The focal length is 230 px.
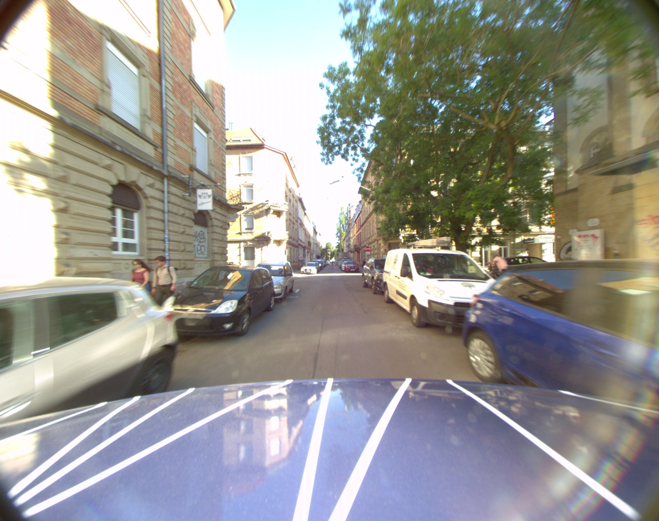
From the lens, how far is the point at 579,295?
192cm

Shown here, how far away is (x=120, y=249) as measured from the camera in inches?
272

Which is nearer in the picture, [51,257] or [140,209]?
[51,257]

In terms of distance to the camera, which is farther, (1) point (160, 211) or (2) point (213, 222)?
(2) point (213, 222)

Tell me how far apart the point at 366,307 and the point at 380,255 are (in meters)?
23.1

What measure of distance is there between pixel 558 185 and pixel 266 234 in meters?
24.3

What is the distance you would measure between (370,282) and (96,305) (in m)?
9.88

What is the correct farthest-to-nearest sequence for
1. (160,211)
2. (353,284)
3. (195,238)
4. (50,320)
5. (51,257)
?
(353,284), (195,238), (160,211), (51,257), (50,320)

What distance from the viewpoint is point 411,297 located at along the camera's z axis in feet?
17.4

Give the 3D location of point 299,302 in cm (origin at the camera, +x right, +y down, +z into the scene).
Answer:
(-131, 163, 960)

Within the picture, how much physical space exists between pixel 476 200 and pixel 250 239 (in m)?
22.7

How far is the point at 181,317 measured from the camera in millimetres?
4345

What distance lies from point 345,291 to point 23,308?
10.9 m

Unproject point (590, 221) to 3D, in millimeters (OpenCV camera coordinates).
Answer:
(10864, -1730, 9667)

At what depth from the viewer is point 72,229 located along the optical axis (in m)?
5.25

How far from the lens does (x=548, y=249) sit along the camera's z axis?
25470 millimetres

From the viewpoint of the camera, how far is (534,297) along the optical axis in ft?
7.61

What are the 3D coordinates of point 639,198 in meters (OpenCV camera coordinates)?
(6.41, -1.35, 4.81)

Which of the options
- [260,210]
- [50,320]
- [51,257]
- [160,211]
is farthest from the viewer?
[260,210]

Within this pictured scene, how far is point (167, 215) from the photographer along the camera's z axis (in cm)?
809

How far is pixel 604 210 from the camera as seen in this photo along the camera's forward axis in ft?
30.2

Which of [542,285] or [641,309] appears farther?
[542,285]

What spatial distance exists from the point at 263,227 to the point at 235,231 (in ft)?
10.6
